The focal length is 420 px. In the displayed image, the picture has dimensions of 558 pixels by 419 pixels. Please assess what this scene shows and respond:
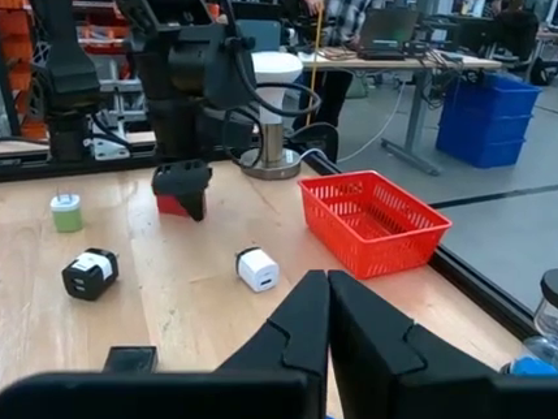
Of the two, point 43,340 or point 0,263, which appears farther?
point 0,263

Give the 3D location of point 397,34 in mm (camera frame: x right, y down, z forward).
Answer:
(738, -1090, 2614)

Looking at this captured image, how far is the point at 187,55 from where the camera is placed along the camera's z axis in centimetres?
39.1

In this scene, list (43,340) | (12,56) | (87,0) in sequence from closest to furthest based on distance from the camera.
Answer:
(43,340) → (87,0) → (12,56)

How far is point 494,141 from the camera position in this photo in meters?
2.93

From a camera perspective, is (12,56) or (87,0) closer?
(87,0)

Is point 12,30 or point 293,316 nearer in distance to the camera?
point 293,316

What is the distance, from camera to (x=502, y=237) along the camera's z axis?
214.5 cm

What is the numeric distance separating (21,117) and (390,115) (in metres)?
2.96

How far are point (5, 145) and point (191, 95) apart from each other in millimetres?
442

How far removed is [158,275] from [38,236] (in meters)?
0.17

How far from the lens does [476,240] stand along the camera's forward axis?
6.917 feet

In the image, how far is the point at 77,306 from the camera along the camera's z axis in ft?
1.25

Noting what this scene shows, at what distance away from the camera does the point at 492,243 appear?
207.6 cm

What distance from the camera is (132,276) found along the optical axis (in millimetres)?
422

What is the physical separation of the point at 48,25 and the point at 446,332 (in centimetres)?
57.9

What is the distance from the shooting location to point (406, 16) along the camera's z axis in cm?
262.4

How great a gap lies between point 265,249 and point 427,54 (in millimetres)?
2620

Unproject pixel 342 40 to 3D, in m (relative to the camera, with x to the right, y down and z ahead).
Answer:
(0.402, -1.061, 2.653)

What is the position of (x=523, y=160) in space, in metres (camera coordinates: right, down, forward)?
(1.866, -0.372, 3.173)

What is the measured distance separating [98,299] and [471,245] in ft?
6.63

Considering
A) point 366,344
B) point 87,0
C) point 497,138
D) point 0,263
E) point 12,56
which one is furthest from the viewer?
point 497,138

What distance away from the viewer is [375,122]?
12.247 ft
